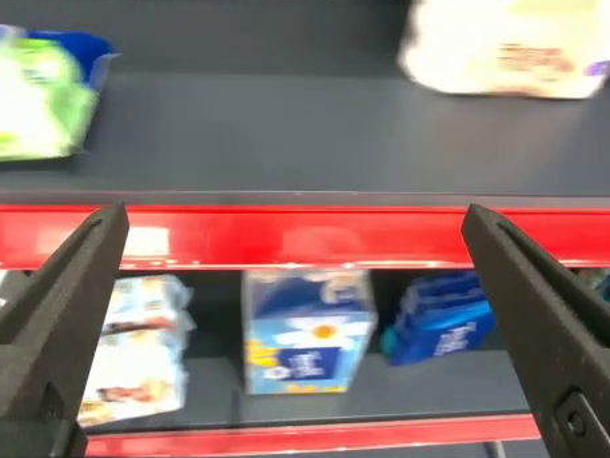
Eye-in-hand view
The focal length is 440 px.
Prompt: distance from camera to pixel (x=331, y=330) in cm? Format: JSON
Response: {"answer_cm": 49.1}

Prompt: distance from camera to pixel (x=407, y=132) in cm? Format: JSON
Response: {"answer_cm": 32.6}

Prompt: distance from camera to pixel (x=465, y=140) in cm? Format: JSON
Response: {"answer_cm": 32.7}

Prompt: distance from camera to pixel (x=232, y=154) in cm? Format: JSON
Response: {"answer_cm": 28.7}

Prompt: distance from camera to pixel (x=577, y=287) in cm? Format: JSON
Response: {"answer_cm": 9.8}

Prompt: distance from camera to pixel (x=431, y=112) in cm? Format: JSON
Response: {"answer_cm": 34.7}

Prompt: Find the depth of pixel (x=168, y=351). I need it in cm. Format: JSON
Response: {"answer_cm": 52.0}

